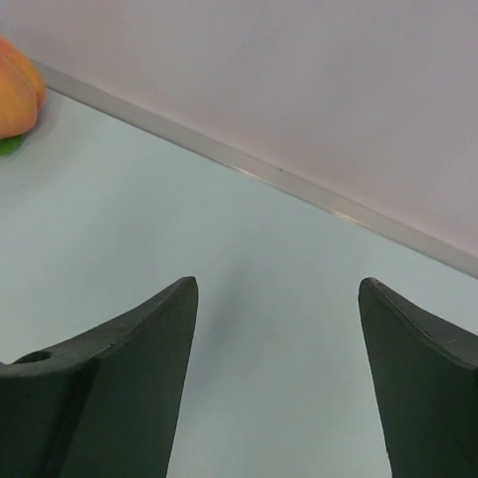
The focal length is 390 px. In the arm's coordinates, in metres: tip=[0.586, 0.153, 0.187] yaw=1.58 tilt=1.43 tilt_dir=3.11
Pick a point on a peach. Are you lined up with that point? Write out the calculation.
Peach: pixel (0, 85)
Spot straight below the gripper: (219, 373)
Error right in the picture: about -0.191 m
Error up in the picture: about 0.194 m
Picture right, in the arm's axes = (cos(yaw), sin(yaw)) = (cos(1.58), sin(1.58)) = (-0.009, 1.000)
Picture up, in the arm's axes = (-sin(yaw), cos(yaw)) = (-1.000, -0.009)
Move = error right * picture right + error up * picture up = -0.191 * (-0.009, 1.000) + 0.194 * (-1.000, -0.009) = (-0.192, -0.193) m
Target = tip + move = (0.586, 0.153) + (-0.192, -0.193) = (0.394, -0.040) m
Length of the move = sqrt((-0.192)^2 + (-0.193)^2) = 0.272 m
Lined up (within 0.02 m)? 0.272 >= 0.02, so no
